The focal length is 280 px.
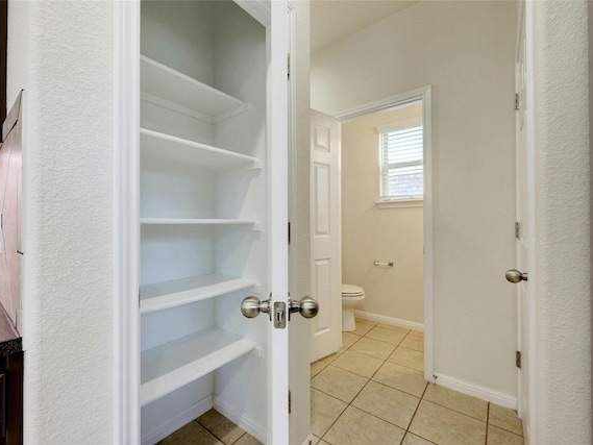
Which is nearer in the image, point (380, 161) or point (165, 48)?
point (165, 48)

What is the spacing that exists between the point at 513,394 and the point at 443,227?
3.51ft

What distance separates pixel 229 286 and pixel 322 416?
97cm

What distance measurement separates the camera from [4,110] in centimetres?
89

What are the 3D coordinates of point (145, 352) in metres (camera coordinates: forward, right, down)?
(1.38, -0.76, 0.65)

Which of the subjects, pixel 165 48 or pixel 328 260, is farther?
pixel 328 260

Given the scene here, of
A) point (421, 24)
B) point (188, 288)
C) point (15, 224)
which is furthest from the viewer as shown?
point (421, 24)

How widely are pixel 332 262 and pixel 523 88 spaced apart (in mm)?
1645

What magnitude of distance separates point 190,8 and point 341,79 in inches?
52.7

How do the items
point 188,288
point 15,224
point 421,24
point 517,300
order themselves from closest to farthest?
point 15,224 < point 188,288 < point 517,300 < point 421,24

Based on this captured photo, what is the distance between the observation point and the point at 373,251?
10.6 feet

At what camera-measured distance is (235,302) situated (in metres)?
1.59

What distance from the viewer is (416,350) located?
2.45 metres

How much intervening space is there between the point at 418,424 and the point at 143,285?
5.48ft

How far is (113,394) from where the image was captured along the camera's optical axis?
78 centimetres

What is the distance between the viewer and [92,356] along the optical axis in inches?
29.1

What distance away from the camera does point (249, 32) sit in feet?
5.14

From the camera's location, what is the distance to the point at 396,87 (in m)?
2.16

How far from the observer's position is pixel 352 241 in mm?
3374

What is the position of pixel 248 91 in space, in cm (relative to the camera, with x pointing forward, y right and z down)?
(154, -27, -73)

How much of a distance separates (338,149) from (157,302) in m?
1.92

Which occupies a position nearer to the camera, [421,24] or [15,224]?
[15,224]

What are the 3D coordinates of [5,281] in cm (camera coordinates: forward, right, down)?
(90, -96, 20)
